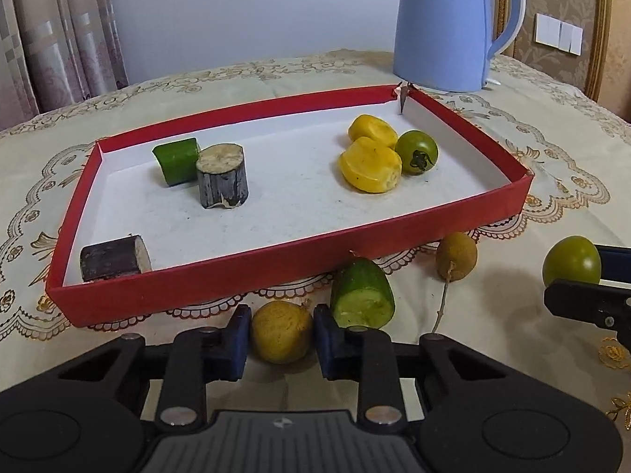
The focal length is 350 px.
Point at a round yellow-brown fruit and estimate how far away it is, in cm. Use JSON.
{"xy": [281, 331], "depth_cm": 13.1}
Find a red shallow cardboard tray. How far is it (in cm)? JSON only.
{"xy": [285, 265], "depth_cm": 17.4}
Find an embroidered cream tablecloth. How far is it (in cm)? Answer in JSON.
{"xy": [5, 209], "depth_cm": 27.7}
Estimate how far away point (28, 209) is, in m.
0.271
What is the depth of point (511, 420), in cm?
5.1
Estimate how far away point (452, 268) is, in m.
0.170
